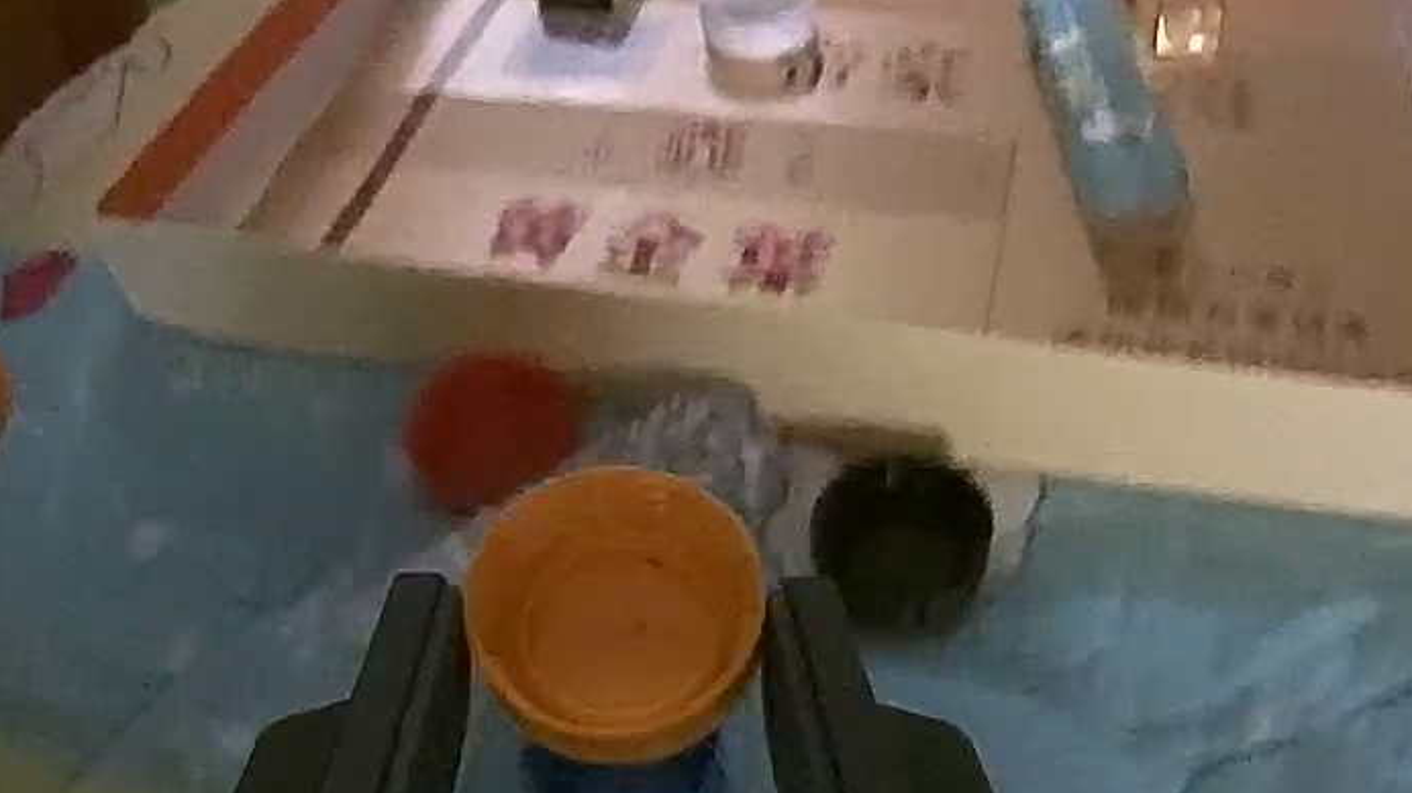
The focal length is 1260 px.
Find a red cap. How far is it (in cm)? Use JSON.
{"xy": [488, 425], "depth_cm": 23.1}
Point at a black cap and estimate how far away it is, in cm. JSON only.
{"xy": [902, 529], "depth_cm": 20.2}
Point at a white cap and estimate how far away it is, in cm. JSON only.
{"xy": [755, 21], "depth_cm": 30.9}
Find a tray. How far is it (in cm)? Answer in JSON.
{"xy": [853, 369], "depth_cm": 21.1}
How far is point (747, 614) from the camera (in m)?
0.119
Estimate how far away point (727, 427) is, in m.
0.214
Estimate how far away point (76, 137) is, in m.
0.342
